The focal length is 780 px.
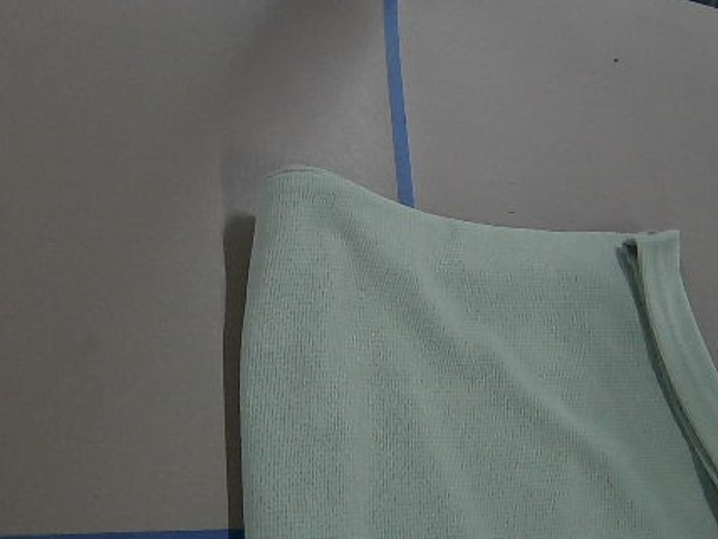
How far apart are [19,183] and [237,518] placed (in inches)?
7.45

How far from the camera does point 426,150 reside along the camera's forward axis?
48.1 cm

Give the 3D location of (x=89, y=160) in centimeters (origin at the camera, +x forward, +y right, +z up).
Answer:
(38.9, -13.6, 5.5)

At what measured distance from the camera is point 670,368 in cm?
49.0

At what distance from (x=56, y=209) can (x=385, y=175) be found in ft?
0.612

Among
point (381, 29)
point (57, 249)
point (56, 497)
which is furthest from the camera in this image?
point (381, 29)

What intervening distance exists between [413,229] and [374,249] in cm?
3.1

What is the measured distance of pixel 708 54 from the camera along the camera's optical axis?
632 mm

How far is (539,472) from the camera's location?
1.413 ft

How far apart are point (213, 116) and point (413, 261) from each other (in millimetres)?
137

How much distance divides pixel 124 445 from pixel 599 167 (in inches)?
14.19

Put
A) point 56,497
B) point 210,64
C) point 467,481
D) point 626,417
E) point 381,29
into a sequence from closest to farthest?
1. point 56,497
2. point 467,481
3. point 210,64
4. point 626,417
5. point 381,29

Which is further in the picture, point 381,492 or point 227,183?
point 227,183

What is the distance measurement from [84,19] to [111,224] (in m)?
0.119

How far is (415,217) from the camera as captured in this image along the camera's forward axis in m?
0.448

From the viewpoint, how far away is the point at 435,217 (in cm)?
45.9

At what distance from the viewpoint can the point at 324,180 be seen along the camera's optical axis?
41.5cm

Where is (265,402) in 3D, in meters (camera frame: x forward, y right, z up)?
(0.374, -0.045, -0.064)

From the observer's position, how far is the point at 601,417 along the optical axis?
0.461m

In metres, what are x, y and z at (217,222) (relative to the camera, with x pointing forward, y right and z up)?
(0.407, -0.074, 0.025)

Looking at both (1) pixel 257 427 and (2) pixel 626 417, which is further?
(2) pixel 626 417

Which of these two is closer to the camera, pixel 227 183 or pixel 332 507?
pixel 332 507

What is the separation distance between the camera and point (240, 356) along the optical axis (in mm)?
387
